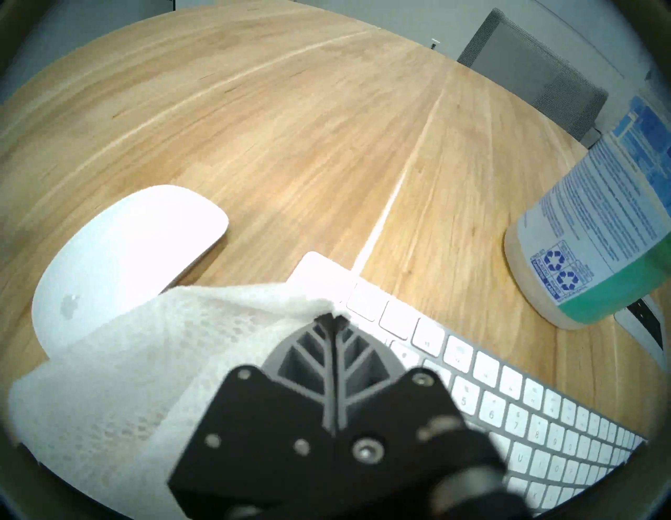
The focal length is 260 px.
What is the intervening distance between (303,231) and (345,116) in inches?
6.00

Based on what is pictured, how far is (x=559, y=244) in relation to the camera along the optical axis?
14.5 centimetres

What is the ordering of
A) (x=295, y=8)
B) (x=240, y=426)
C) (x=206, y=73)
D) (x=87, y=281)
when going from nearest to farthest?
(x=240, y=426)
(x=87, y=281)
(x=206, y=73)
(x=295, y=8)

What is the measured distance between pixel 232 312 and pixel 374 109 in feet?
0.839

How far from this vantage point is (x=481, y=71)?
696mm

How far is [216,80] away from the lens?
9.09 inches

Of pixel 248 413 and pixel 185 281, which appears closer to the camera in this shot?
pixel 248 413

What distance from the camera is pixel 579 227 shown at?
0.132 meters

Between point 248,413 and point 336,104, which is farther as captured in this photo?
point 336,104

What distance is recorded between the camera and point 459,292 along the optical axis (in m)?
0.162

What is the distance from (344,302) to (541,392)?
13.2 cm

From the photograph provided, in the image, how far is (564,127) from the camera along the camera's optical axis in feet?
2.063

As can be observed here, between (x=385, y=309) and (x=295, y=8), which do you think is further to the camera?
(x=295, y=8)

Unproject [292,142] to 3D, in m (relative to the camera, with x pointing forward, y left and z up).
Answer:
(0.202, 0.032, 0.090)

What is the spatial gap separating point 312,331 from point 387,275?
2.90 inches

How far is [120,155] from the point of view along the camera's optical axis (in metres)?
0.154

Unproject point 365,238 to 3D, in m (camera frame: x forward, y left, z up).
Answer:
(0.166, -0.022, 0.010)

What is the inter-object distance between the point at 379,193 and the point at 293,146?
0.255 feet

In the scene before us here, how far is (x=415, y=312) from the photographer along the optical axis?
13.5 cm

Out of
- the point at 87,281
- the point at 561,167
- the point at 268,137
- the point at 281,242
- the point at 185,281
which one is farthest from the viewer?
the point at 561,167

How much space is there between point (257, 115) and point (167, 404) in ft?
0.710

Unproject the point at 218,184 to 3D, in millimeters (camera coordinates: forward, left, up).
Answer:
(161, 74, 45)

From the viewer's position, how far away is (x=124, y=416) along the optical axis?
85mm
